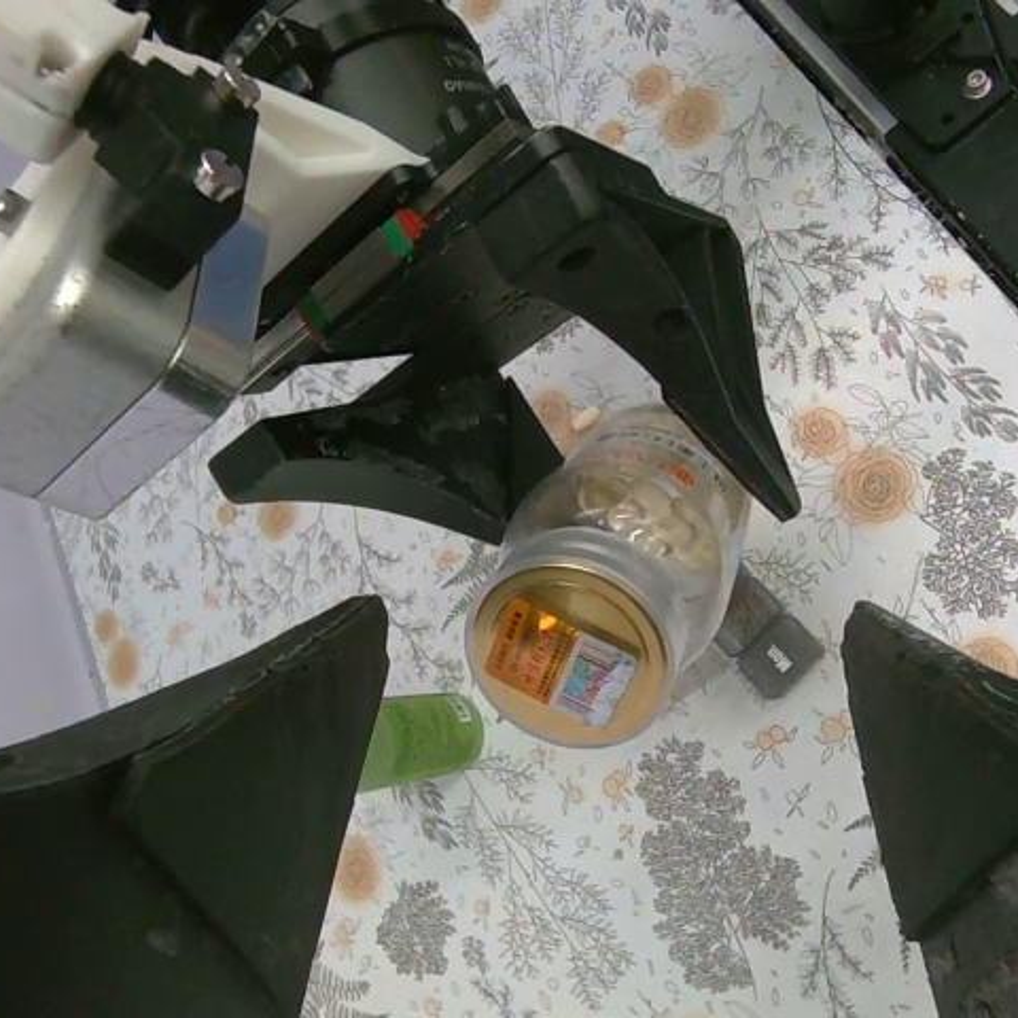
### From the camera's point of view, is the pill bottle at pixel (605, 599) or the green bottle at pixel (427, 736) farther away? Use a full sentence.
Of the two, the green bottle at pixel (427, 736) and the pill bottle at pixel (605, 599), the farther is the green bottle.

